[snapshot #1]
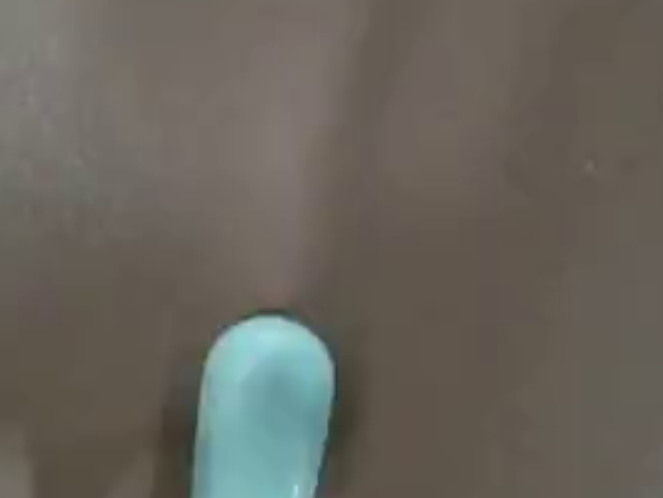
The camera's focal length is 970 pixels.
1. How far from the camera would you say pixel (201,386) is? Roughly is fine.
16 cm.
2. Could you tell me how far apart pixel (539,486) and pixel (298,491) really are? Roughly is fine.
4 cm.
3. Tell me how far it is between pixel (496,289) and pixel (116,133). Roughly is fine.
7 cm.
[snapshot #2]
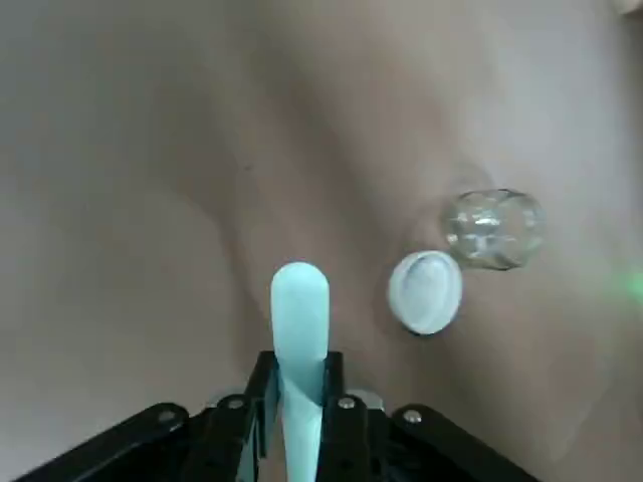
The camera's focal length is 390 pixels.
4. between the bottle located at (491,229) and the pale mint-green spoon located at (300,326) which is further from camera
The bottle.
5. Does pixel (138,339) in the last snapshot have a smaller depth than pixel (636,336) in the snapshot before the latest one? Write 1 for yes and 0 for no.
0
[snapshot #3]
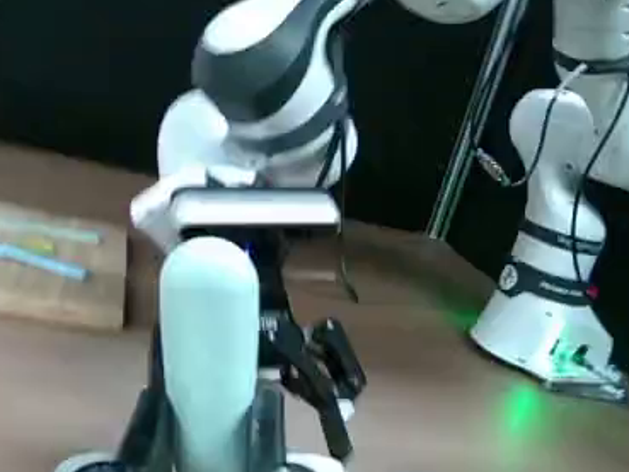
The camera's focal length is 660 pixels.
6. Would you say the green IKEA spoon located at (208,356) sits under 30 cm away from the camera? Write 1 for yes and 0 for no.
1
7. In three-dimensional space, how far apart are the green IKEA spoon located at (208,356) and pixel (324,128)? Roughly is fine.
39 cm.
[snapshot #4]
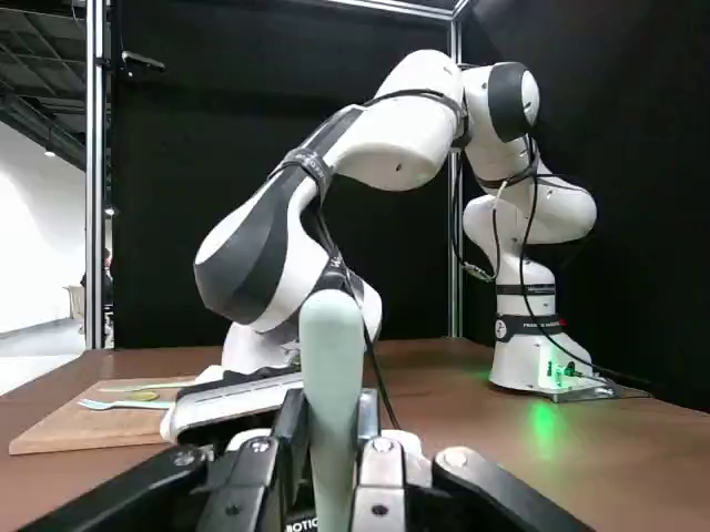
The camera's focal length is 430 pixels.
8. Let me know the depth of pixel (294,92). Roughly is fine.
136 cm.
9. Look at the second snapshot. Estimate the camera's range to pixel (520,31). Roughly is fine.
49 cm.
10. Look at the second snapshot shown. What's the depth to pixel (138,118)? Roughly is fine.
28 cm.
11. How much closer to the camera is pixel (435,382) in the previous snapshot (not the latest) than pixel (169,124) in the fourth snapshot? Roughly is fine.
43 cm.
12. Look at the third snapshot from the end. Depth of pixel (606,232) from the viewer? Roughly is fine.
61 cm.
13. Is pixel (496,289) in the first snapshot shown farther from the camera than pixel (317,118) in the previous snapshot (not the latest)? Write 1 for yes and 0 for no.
0
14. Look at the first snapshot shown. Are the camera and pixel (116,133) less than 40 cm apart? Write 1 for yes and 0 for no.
1
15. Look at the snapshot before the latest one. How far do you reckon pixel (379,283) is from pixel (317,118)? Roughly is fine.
70 cm.
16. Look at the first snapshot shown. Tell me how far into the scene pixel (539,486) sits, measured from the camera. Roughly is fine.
17 cm.
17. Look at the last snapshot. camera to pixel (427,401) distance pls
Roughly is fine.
76 cm.
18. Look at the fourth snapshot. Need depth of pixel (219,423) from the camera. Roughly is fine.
26 cm.
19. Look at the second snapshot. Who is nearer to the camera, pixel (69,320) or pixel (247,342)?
Pixel (69,320).
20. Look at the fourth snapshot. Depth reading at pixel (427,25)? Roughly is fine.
146 cm.
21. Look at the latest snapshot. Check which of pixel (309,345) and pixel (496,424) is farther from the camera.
Pixel (496,424).
